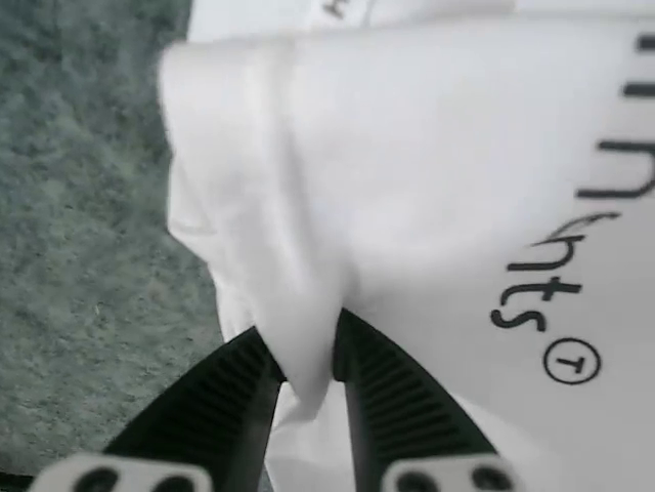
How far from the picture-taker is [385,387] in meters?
0.099

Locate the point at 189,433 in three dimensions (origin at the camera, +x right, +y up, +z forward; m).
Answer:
(-0.027, -0.034, 0.085)

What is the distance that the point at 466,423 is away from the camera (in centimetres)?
8.8

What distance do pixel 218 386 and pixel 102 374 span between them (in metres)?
0.091

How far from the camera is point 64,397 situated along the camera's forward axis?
0.176 meters

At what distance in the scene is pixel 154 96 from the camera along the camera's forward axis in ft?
0.347

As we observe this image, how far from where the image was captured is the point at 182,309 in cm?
14.3

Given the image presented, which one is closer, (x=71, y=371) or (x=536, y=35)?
(x=536, y=35)

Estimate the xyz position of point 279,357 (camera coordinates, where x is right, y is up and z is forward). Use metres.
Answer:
(-0.015, -0.028, 0.119)

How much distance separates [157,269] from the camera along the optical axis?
0.135m

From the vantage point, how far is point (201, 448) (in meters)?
0.082

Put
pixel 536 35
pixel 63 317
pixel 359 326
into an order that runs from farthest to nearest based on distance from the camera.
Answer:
pixel 63 317, pixel 359 326, pixel 536 35

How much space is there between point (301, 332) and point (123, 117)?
0.227ft

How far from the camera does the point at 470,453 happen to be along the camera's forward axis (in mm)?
81

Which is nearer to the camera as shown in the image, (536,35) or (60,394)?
(536,35)

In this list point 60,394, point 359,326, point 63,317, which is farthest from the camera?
point 60,394

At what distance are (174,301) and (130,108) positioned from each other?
5.9cm

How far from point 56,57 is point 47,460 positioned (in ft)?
0.599

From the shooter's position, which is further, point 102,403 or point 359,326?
point 102,403

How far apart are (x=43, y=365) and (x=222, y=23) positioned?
141mm

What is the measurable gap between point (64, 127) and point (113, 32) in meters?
0.028

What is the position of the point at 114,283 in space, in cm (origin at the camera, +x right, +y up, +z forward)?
(-6.8, -1.1, 14.0)

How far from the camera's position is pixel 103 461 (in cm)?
7.3
